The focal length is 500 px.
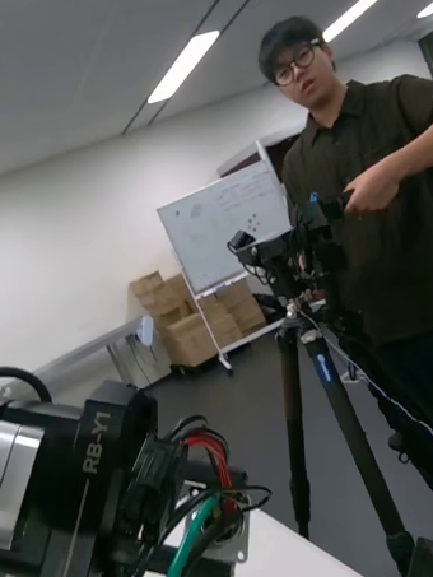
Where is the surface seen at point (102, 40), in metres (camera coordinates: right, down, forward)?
(-0.791, -1.720, 3.482)

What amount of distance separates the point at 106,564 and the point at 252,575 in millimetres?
693

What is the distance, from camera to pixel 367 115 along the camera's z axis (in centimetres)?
128.5

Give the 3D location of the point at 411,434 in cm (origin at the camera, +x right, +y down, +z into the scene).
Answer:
(38.0, 28.6, 97.7)

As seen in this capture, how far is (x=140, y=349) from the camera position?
5.067m

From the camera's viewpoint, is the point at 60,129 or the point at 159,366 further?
the point at 159,366

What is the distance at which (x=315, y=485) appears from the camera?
2394mm

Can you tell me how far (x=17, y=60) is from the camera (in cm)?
323.2

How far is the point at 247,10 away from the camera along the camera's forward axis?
4023 mm

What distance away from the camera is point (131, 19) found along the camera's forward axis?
3409mm

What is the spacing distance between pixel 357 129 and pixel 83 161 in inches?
170.92

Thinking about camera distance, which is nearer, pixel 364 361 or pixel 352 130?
pixel 364 361

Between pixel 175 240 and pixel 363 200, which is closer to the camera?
pixel 363 200

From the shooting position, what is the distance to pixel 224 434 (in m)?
3.383

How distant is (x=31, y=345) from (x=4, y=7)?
2954 mm

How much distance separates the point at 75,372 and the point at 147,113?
2.736 metres

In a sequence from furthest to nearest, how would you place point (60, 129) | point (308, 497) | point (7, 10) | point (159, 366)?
point (159, 366)
point (60, 129)
point (7, 10)
point (308, 497)

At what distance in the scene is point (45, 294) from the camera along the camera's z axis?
4.833 m

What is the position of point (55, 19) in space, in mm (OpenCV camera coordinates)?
(-972, -1621, 3017)

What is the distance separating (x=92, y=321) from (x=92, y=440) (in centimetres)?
485.1

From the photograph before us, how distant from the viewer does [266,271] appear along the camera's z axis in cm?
107.7

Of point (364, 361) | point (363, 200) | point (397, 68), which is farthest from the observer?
point (397, 68)

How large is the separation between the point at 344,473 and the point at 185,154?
4.061 meters
